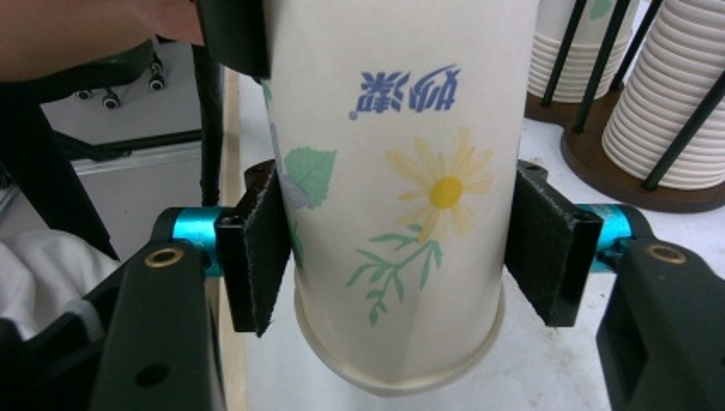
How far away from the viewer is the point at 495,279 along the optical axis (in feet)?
0.317

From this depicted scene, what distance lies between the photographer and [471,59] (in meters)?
0.064

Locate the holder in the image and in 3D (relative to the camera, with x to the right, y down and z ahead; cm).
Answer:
(623, 177), at (16.5, -1.8, 23.3)

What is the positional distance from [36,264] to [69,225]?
0.152 metres

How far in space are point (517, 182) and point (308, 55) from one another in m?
0.060

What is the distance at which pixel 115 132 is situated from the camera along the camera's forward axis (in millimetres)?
1492

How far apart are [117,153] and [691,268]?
67.37 inches

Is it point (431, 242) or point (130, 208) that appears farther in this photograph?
point (130, 208)

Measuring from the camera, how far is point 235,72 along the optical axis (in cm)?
39.1

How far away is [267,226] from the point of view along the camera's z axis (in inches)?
3.39

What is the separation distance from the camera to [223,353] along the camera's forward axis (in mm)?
182

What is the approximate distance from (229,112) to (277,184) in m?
0.273

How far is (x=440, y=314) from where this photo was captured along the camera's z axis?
8.9 centimetres

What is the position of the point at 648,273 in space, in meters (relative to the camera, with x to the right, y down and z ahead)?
(0.050, 0.012, 0.064)

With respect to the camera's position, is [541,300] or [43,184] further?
[43,184]

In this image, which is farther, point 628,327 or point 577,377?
point 577,377

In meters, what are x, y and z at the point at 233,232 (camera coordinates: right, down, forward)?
(-0.026, 0.005, 0.074)

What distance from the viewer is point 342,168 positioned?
7.3 centimetres
